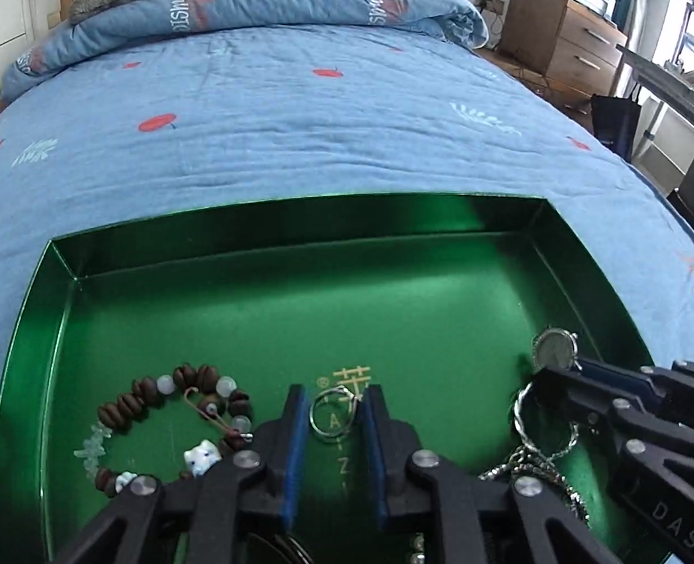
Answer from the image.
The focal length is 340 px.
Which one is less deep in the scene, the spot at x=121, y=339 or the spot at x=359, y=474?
the spot at x=359, y=474
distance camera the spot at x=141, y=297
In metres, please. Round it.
0.15 m
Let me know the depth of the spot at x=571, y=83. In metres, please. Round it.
1.14 m
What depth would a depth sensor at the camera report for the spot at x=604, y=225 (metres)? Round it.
0.26 m
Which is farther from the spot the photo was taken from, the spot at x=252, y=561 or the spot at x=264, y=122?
the spot at x=264, y=122
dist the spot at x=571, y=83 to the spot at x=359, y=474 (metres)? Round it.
1.78 m
